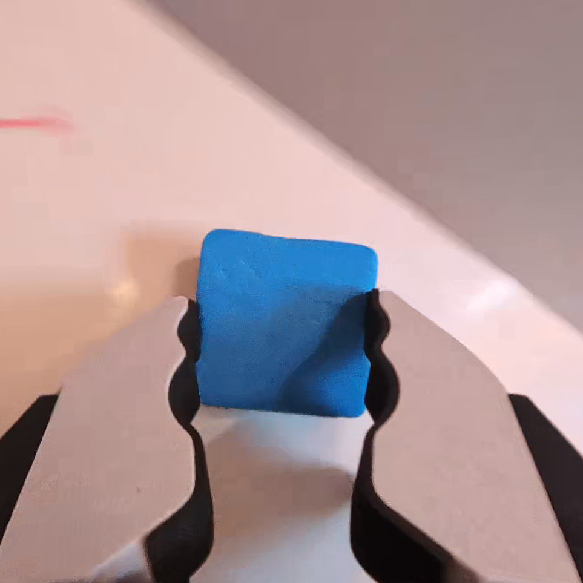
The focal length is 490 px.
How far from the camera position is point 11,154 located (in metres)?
0.16

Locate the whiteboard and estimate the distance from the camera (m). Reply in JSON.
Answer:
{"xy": [15, 80], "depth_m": 0.165}

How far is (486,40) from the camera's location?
180 millimetres

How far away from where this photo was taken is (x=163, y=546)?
0.07 m

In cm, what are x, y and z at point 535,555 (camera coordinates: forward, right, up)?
(6.3, 3.2, -3.6)

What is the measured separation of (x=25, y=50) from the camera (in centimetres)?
16.7

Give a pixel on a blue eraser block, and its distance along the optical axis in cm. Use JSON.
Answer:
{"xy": [283, 327], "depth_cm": 13.4}

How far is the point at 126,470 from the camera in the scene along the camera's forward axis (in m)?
0.07

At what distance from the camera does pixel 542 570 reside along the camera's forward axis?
60 mm

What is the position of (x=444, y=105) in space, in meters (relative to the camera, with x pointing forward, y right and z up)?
(0.174, 0.051, 0.061)

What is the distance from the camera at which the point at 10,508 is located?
67 millimetres

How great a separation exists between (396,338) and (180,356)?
0.155 feet

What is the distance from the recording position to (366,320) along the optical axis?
0.423ft

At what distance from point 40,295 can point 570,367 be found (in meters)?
0.17
